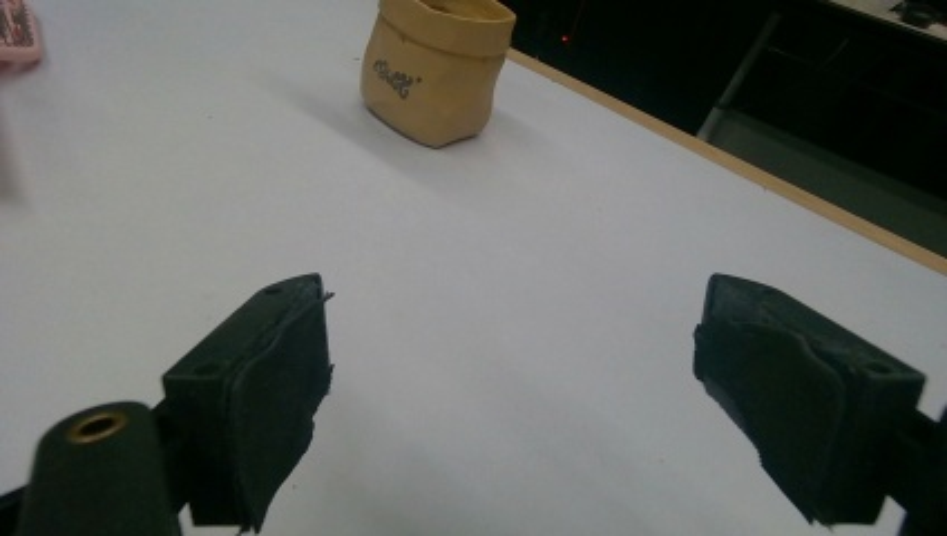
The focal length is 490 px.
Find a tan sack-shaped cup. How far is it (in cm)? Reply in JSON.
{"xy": [438, 43], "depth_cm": 25.6}
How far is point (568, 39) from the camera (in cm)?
176.9
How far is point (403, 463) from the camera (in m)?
0.147
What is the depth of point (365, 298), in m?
0.194
